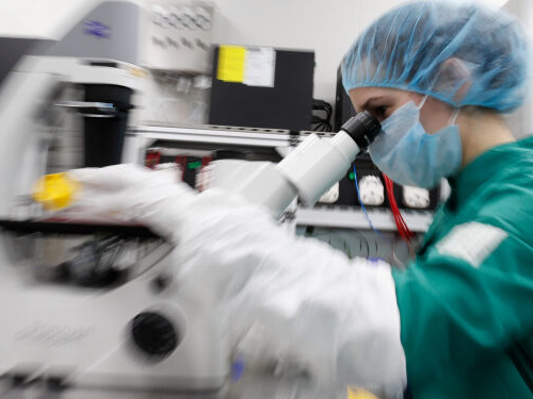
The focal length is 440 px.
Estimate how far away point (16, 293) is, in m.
0.609
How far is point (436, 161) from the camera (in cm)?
76.7
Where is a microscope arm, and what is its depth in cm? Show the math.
Position in the image: (299, 167)
Endpoints: (213, 184), (380, 131)
Size in pixels = sqrt((380 - 213)**2 + (184 - 131)**2) = 175 px
True size ~ 23.7 cm
Depth = focal length * true size / size in pixels = 440 * 23.7 / 175 = 59.6 cm
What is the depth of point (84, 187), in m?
0.617
